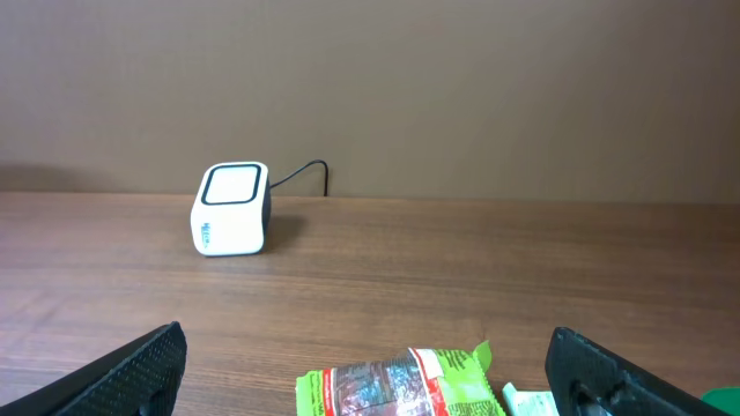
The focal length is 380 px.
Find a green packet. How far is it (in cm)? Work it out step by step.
Position in the image: (430, 383)
Edges: (297, 378), (485, 378)
Size in pixels = 485 - 297 = 188 px
Real size ≈ 13.0 cm
Depth = focal length * real size / size in pixels = 380 * 13.0 / 188 = 26.3 cm
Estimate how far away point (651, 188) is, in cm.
58.0
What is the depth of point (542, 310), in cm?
37.3
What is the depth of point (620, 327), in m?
0.349
